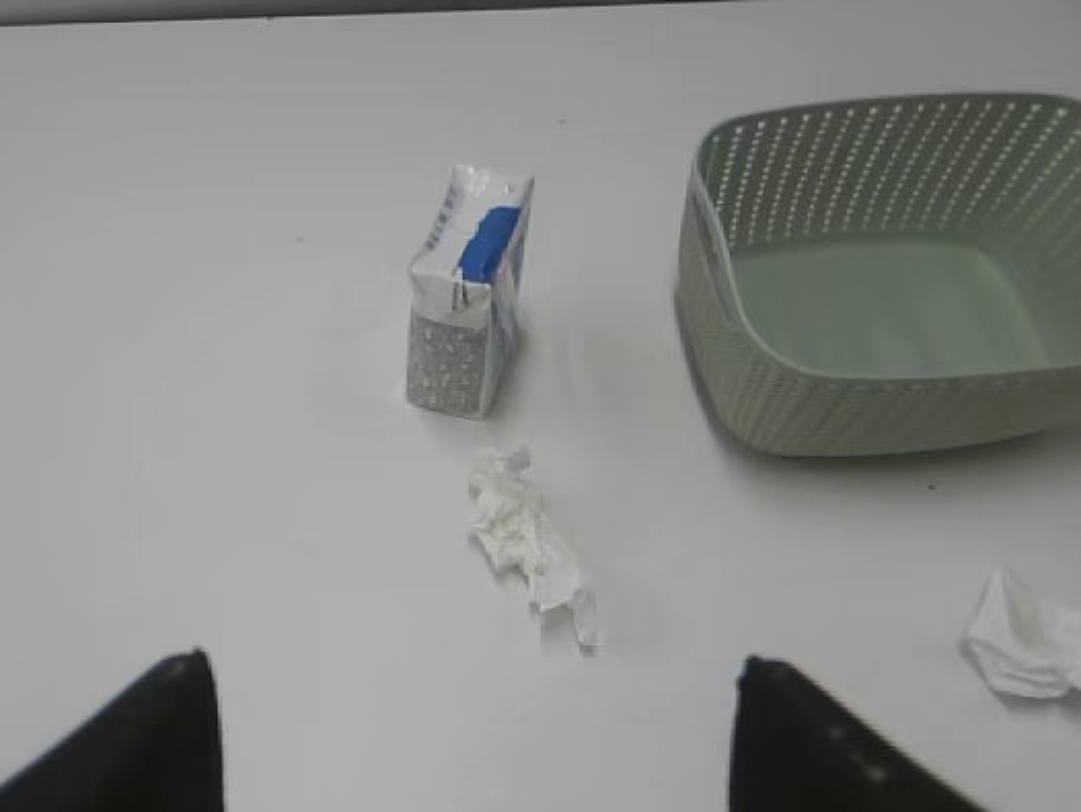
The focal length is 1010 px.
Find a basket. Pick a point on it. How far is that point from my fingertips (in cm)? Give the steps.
Where the fingertips would meet: at (476, 736), depth ≈ 12.0 cm
Basket: at (843, 227), depth ≈ 53.7 cm
Forward = object depth − fingertip depth = 53.7 − 12.0 = 41.7 cm
Right of the fingertips ≈ 20.2 cm
Down from the fingertips ≈ -15.8 cm
Total distance = √(forward² + right² + down²) = √(41.7² + 20.2² + (-15.8)²) = 49.0 cm
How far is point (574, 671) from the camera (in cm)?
43.3
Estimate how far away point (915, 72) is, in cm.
61.5
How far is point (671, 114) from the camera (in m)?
0.592
